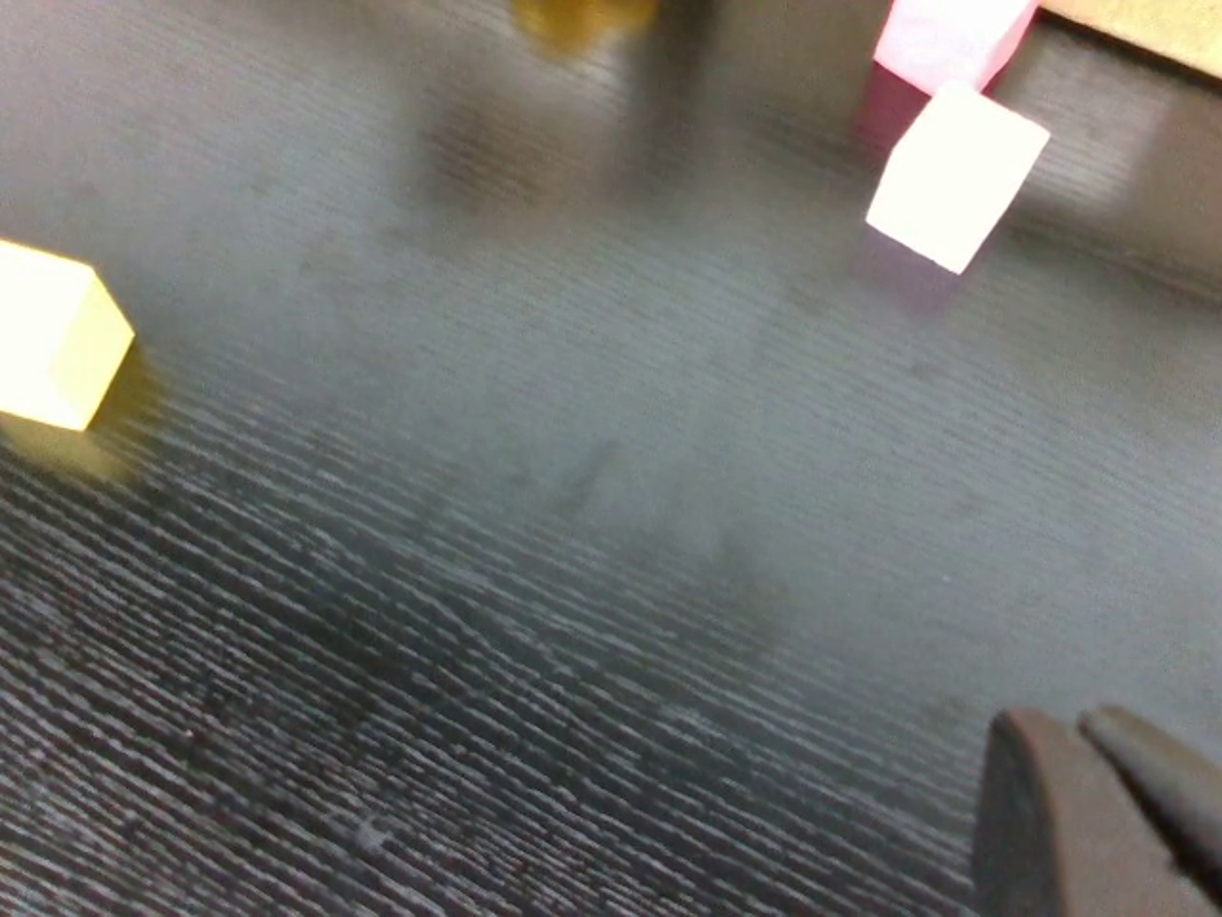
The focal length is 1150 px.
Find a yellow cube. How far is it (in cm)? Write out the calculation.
Pixel: (56, 335)
Endpoints: (67, 256), (67, 428)
Span in the image = 428 - 256 = 172 px
True span ~ 4.9 cm
Depth = focal length * true span / span in the image = 1150 * 4.9 / 172 = 32.8 cm
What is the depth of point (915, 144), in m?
0.37
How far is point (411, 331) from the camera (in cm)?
36.1
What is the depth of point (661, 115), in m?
0.40
